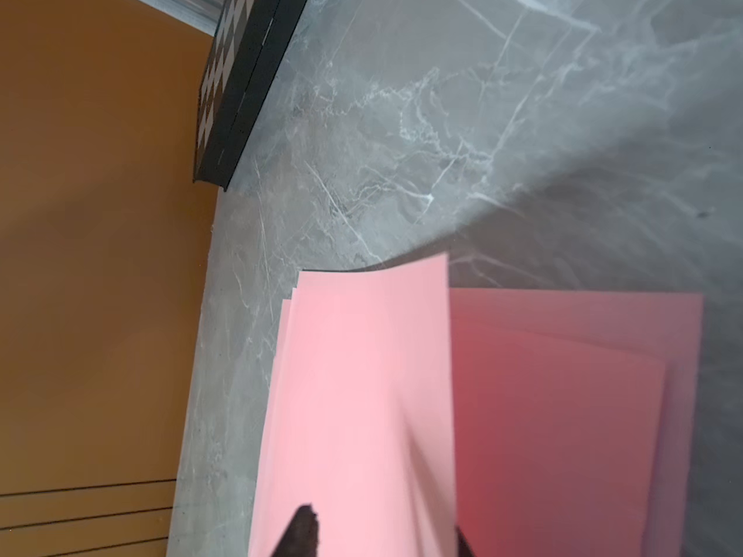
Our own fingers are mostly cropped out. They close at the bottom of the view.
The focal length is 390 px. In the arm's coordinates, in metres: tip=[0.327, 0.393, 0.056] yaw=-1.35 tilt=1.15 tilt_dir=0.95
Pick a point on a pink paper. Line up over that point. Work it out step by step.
Pink paper: at (643, 322)
Spot straight below the gripper: (489, 507)
Gap right in the picture ≈ 0.049 m
Gap up in the picture ≈ 0.043 m
Picture right, in the arm's axes = (cos(yaw), sin(yaw)) = (cos(-1.35), sin(-1.35)) = (0.219, -0.976)
Picture up, in the arm's axes = (-sin(yaw), cos(yaw)) = (0.976, 0.219)
Move = gap right × picture right + gap up × picture up = 0.049 × (0.219, -0.976) + 0.043 × (0.976, 0.219) = (0.053, -0.038) m
New position = tip + move = (0.327, 0.393) + (0.053, -0.038) = (0.380, 0.355) m
Length of the move = √(0.053² + (-0.038)²) = 0.065 m
Already lined up (within 0.02 m)? 0.065 ≥ 0.02, so no
